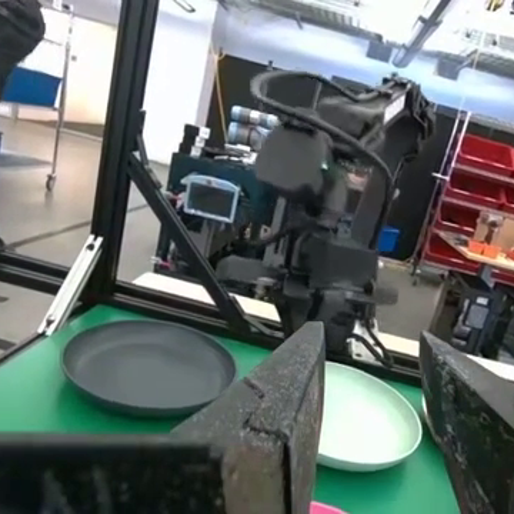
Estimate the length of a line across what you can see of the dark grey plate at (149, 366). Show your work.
Real size ~ 18.3 cm
Opposite edges: (63, 369), (234, 369)
Size in the image = 234 - 63 = 171 px
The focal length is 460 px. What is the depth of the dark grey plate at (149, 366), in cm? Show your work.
Depth = focal length * real size / size in the image = 460 * 18.3 / 171 = 49.2 cm
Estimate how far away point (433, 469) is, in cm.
50.5
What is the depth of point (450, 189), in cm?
356.2
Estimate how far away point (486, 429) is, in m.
0.069
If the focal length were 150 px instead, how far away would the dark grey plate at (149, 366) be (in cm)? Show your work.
Depth = focal length * real size / size in the image = 150 * 18.3 / 171 = 16.1 cm
